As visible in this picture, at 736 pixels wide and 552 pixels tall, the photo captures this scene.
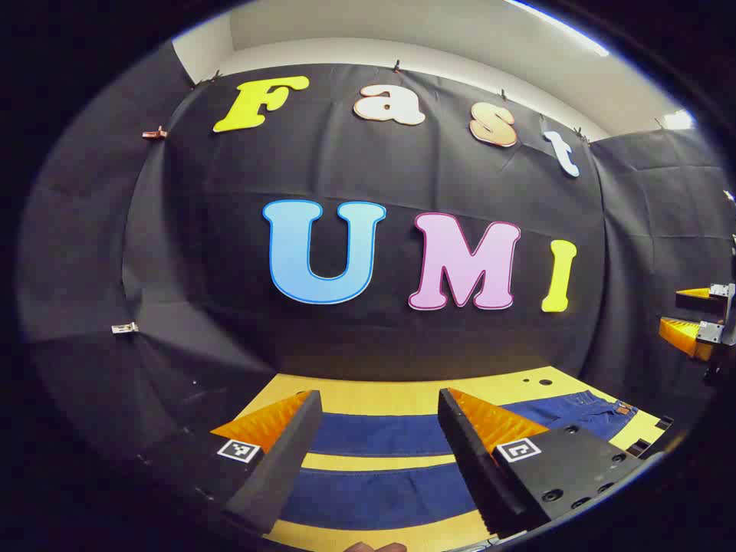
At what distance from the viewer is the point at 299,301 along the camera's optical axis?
684 millimetres

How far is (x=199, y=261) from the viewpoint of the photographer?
636 millimetres

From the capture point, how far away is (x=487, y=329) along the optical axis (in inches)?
28.67

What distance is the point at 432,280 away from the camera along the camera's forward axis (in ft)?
2.252

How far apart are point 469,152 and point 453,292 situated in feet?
1.761

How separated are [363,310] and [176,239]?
2.207ft

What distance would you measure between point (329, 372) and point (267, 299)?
0.336 meters

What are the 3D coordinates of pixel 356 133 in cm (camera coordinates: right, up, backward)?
(-4.2, 50.3, -64.0)

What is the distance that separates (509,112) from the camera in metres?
0.682

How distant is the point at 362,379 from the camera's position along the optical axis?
75.7 centimetres

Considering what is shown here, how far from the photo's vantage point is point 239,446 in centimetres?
6.4

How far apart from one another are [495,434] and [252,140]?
0.902m

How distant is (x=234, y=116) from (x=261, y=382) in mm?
1075

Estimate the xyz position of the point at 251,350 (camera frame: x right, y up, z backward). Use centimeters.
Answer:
(-39.0, -27.7, -71.3)

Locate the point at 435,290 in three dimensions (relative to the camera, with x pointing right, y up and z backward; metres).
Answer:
(0.194, -0.049, -0.690)

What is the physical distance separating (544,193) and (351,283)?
0.774 meters

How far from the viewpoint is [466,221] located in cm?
67.3

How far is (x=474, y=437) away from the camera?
0.077 meters
